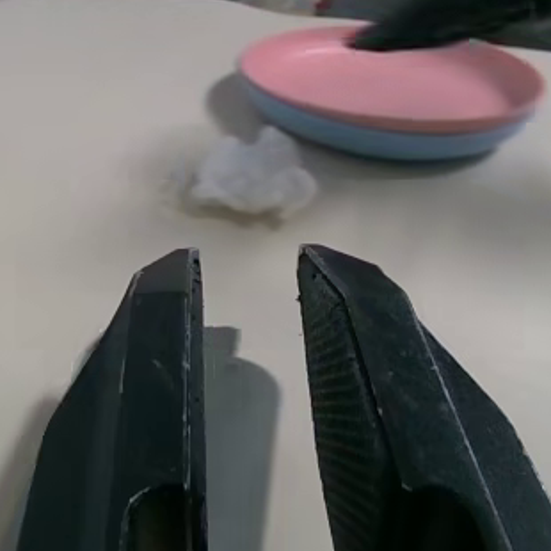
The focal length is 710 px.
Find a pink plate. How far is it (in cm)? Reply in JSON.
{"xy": [463, 87], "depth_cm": 50.7}
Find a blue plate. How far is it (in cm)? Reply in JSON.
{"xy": [340, 135], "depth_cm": 40.1}
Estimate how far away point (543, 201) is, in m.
0.378
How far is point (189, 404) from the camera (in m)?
0.064
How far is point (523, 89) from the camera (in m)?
0.459
